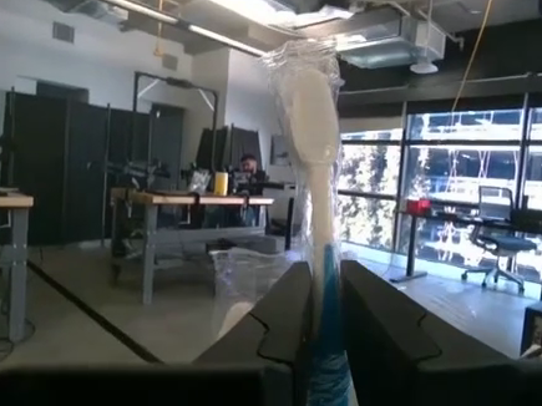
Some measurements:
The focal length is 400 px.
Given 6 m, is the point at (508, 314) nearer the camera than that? yep
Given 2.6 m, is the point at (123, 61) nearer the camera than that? nope
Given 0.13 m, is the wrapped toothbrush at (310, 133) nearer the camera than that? yep
